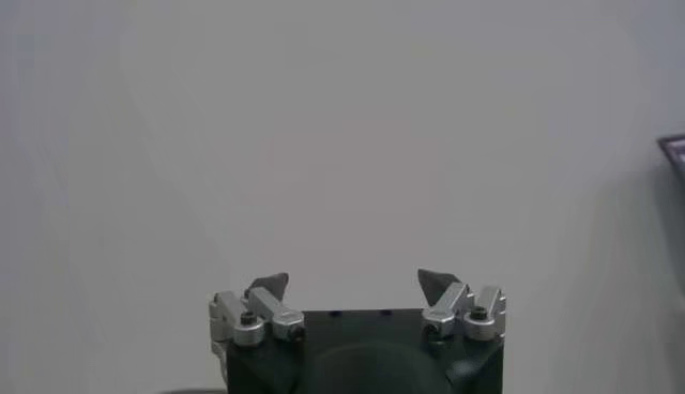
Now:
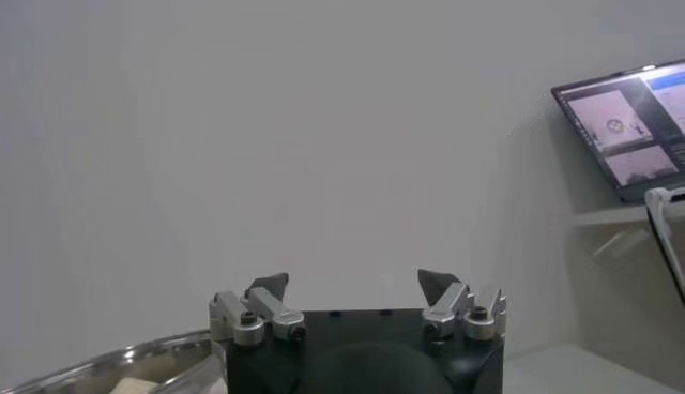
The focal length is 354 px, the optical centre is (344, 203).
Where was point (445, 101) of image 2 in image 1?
[522, 146]
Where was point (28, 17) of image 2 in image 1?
[111, 48]
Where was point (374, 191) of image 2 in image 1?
[431, 241]
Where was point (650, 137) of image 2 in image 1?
out of view
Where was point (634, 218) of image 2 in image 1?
out of view
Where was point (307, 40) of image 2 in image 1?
[371, 73]
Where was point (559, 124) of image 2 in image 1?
[663, 177]
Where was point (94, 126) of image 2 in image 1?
[156, 152]
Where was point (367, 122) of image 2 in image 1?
[430, 165]
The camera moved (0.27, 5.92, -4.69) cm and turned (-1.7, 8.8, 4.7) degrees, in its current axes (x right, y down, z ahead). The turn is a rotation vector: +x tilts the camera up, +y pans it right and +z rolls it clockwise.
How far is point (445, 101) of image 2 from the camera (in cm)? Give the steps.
In image 1: (522, 146)
Lens distortion: small
With the camera's turn undone = (522, 146) rotated by (1.7, -8.8, -4.7) degrees = (454, 127)
Shift in y = 127 - 101 = 26 px
Pixels from centre = 127 - 203 = -76 px
Depth = (focal length * move down - pixels from centre * move ahead) / shift = (354 * 5.92 - (-76) * (-4.69)) / 26 = (2095.68 - 356.44) / 26 = 1739.24 / 26 = 66.9 cm
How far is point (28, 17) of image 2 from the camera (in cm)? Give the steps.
In image 1: (111, 48)
Lens distortion: small
With the camera's turn undone = (111, 48) rotated by (1.7, -8.8, -4.7) degrees = (4, 39)
Shift in x = 4 - 28 = -24 px
Pixels from centre = 4 - 344 = -340 px
Depth = (focal length * move right - pixels from centre * move ahead) / shift = (354 * 0.27 - (-340) * (-4.69)) / (-24) = (95.58 - 1594.6) / (-24) = -1499.02 / (-24) = 62.5 cm
